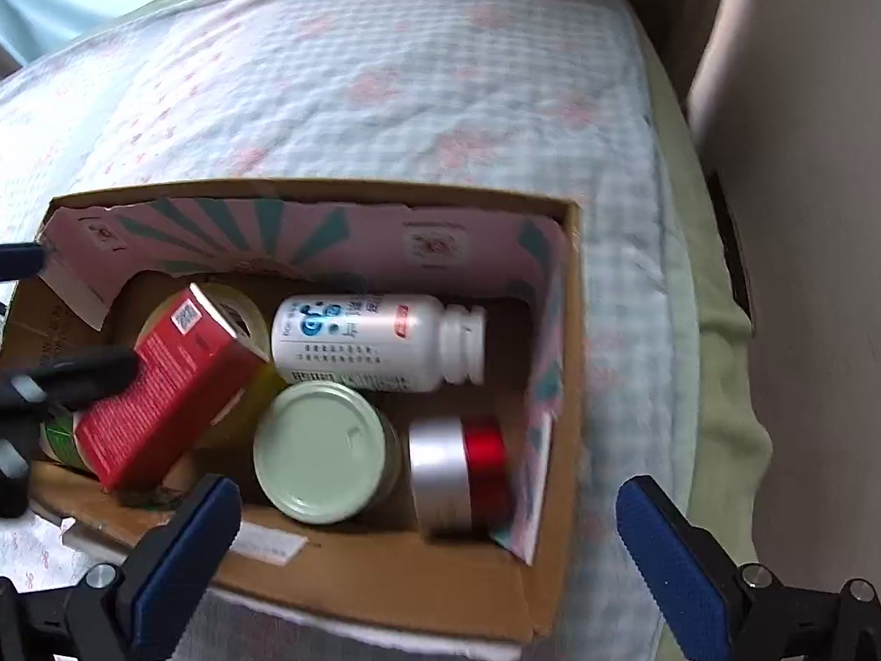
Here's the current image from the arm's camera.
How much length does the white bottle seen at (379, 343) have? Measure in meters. 0.105
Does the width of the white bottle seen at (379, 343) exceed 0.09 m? no
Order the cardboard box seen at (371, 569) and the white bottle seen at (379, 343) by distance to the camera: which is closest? cardboard box
